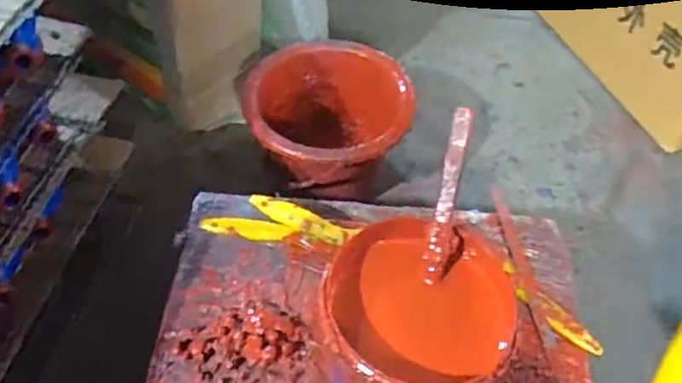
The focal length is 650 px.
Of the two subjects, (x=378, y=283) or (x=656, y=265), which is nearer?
(x=378, y=283)

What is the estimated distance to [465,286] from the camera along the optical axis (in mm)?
515

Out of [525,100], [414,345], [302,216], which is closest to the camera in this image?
[414,345]

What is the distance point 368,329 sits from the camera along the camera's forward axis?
488mm

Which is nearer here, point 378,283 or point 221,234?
point 378,283

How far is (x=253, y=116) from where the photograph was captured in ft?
2.679

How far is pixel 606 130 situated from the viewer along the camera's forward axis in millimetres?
1044

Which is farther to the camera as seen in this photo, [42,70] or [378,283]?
[42,70]

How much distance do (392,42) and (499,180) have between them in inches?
16.14

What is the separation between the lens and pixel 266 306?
60.6 centimetres

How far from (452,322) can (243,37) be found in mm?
606

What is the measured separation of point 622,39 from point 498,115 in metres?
0.220

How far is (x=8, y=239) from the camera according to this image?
25.05 inches

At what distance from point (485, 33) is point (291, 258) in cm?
73.1

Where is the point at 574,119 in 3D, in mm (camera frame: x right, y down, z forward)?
(377, -117, 1058)

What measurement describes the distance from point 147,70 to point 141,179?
0.192 metres

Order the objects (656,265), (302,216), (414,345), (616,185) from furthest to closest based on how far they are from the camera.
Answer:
(616,185), (656,265), (302,216), (414,345)

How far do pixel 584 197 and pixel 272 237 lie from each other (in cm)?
52.3

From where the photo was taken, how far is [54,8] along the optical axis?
885 mm

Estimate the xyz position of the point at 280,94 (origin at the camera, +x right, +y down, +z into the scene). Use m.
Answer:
(-0.083, -0.134, 0.905)

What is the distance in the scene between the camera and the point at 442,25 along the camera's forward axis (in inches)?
49.19

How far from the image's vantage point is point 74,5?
0.906 metres

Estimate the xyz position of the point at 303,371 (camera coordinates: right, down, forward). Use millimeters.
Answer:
(-32, 157, 571)
